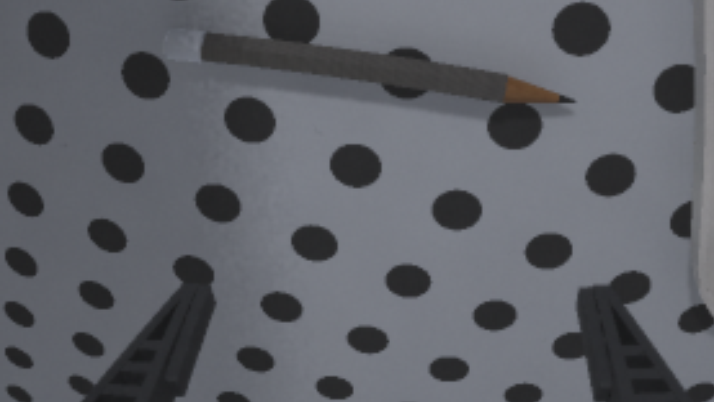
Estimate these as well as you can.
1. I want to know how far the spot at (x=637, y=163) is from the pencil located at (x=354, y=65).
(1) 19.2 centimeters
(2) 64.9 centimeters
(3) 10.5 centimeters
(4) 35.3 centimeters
(3) 10.5 centimeters
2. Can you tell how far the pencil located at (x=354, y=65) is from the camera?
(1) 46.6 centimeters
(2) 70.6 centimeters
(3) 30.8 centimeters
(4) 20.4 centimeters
(4) 20.4 centimeters
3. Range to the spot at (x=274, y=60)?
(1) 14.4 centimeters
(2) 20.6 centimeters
(2) 20.6 centimeters
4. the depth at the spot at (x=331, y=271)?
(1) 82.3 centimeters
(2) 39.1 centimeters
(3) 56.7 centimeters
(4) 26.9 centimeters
(4) 26.9 centimeters
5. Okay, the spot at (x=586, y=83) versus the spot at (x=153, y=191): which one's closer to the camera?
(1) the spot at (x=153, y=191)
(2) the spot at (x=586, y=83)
(2) the spot at (x=586, y=83)
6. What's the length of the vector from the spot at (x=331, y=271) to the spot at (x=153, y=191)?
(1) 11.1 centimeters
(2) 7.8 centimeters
(2) 7.8 centimeters
